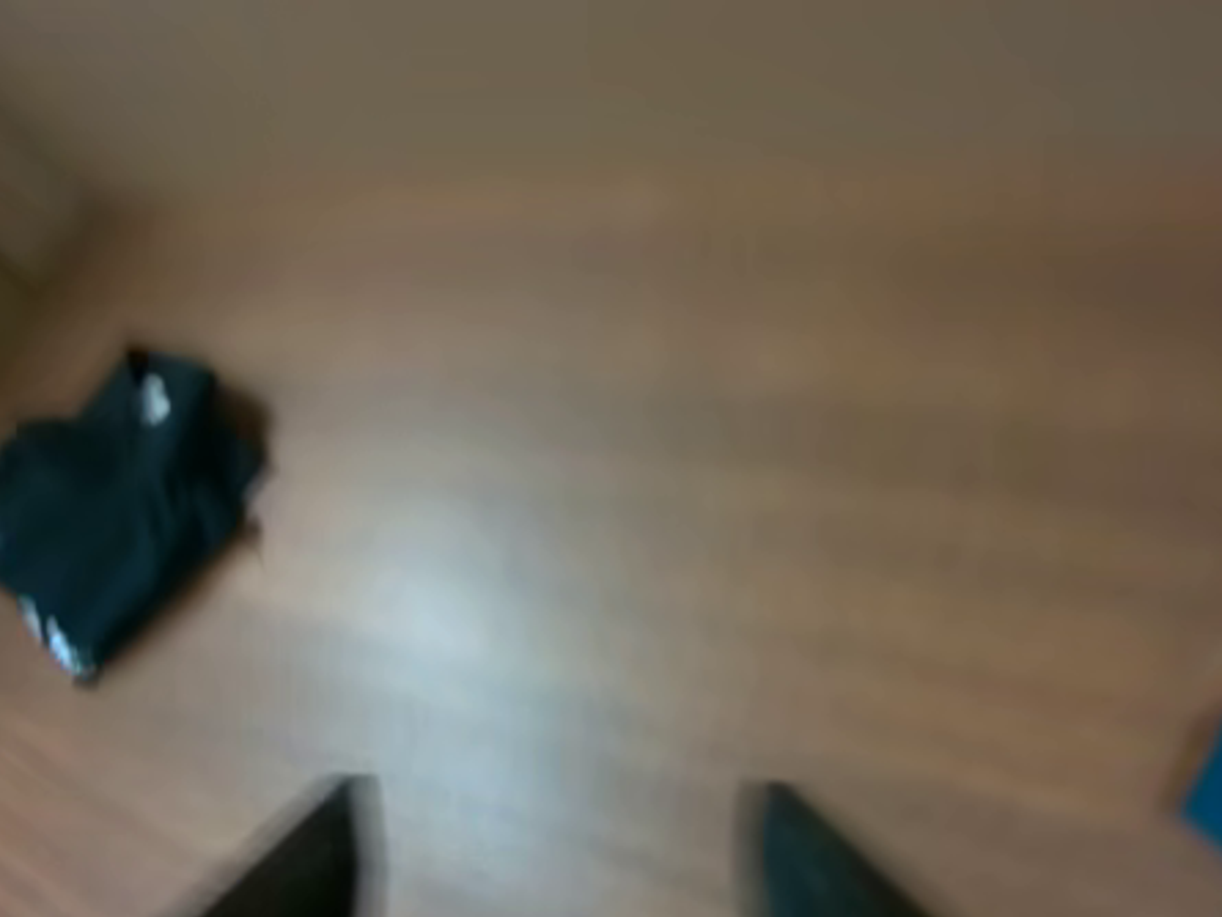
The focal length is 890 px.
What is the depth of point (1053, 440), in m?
0.46
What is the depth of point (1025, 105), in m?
0.51
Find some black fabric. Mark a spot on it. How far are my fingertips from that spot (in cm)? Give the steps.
Where the fingertips would meet: pixel (577, 818), depth ≈ 9.5 cm
Black fabric: pixel (102, 506), depth ≈ 61.3 cm
Ahead = object depth − fingertip depth = 61.3 − 9.5 = 51.8 cm
Right of the fingertips ≈ -32.9 cm
Down from the fingertips ≈ -2.4 cm
Straight-line distance = √(ahead² + right² + down²) = √(51.8² + (-32.9)² + (-2.4)²) = 61.4 cm
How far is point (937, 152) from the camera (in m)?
0.56
